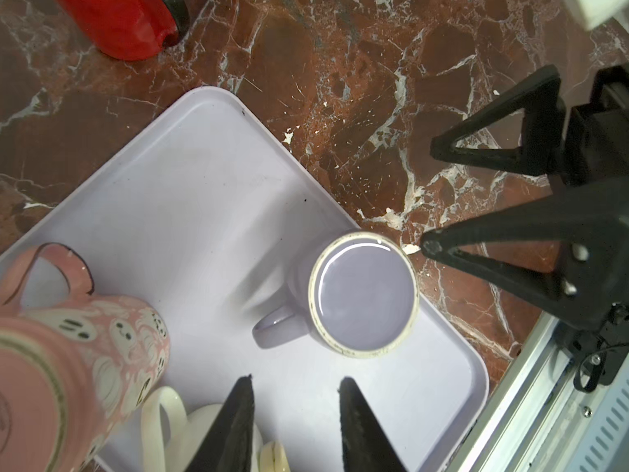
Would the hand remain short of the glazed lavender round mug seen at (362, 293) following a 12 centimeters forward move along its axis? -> no
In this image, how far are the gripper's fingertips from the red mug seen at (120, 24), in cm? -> 27.6
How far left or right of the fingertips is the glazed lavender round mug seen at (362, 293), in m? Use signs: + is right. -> +0.041
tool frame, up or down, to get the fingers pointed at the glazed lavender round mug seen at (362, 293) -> down
